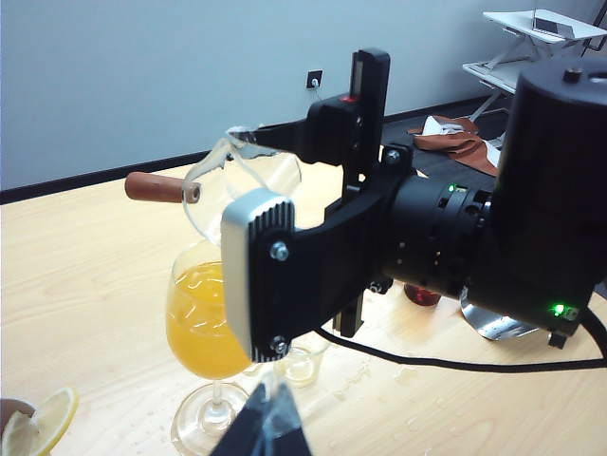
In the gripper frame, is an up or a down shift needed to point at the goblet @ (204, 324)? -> down
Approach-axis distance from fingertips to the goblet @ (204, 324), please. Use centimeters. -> 15.4
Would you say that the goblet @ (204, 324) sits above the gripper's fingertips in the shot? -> yes
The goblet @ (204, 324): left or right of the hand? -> left
